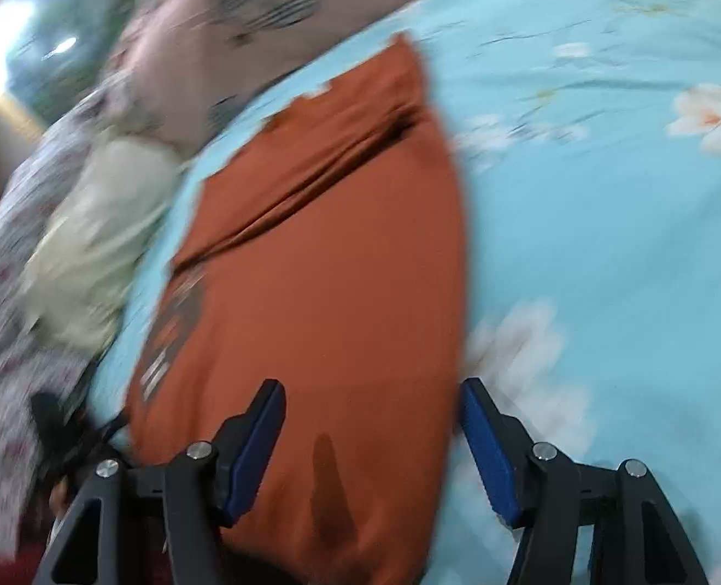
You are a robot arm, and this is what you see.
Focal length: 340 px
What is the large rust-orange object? A piece of cloth, likely a folded garment
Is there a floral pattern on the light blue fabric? Yes, it has flowers.
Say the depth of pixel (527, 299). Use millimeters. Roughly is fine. 121 millimetres
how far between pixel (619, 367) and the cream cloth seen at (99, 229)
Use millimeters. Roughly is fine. 870 millimetres
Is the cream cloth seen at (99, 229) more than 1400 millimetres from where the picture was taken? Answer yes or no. no
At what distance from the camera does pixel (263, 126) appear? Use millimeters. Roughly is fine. 513 millimetres
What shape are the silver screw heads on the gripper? Round
